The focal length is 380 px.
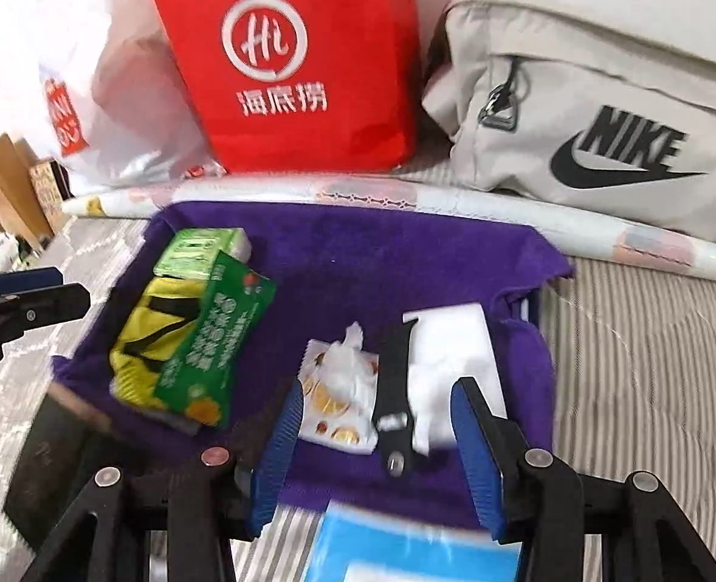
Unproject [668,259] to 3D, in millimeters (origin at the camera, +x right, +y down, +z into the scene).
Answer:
(253, -26, 228)

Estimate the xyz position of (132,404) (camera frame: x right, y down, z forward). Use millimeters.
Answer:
(-156, 77, 216)

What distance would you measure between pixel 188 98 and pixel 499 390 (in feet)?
1.407

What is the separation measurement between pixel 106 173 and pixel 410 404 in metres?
0.421

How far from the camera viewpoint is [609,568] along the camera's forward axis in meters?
0.048

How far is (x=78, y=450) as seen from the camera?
0.166m

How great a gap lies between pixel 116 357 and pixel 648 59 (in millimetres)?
461

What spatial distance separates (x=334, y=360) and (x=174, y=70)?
376mm

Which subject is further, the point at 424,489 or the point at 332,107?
the point at 332,107

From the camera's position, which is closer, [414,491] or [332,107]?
[414,491]

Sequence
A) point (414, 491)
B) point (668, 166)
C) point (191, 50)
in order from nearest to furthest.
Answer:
point (414, 491), point (668, 166), point (191, 50)

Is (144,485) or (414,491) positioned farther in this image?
(414,491)

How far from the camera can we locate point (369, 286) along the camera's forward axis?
0.274 m

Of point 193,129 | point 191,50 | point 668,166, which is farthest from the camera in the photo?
point 193,129

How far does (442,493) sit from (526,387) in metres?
0.073

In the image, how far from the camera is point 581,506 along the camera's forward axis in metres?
0.056

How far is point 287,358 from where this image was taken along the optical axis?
24.9 cm

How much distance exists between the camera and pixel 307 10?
0.236m

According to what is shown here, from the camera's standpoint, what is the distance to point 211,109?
34.3cm

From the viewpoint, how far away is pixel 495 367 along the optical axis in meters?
0.195

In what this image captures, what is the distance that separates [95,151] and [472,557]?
489 millimetres

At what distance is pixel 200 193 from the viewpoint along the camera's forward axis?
0.331 meters

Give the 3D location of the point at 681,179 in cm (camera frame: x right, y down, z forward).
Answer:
(25.7, -9.0, 20.6)
